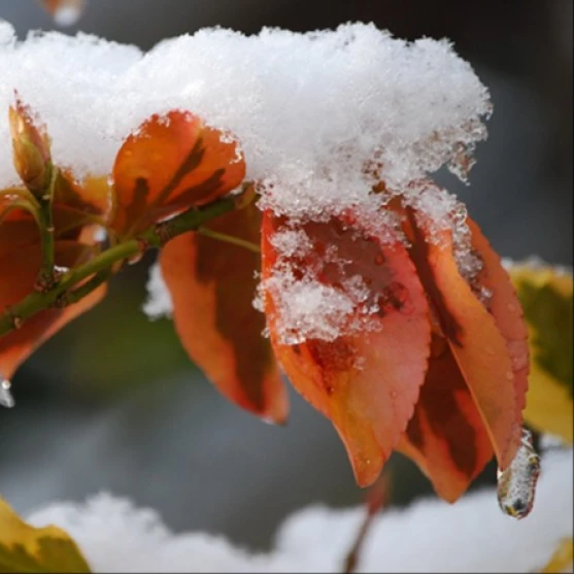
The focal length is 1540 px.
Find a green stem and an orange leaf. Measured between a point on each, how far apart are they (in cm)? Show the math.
Green stem: at (96, 266), depth ≈ 22.7 cm
Orange leaf: at (360, 359), depth ≈ 22.1 cm
Gap across the image ≈ 4.0 cm
Depth gap = 22.7 − 22.1 = 0.6 cm
Distance = √(gap across the image² + depth gap²) = √(4.0² + 0.6²) = 4.0 cm
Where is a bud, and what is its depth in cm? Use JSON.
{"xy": [29, 147], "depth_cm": 22.2}
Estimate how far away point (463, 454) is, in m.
0.240
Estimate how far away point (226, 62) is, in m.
0.234
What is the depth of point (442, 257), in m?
0.225
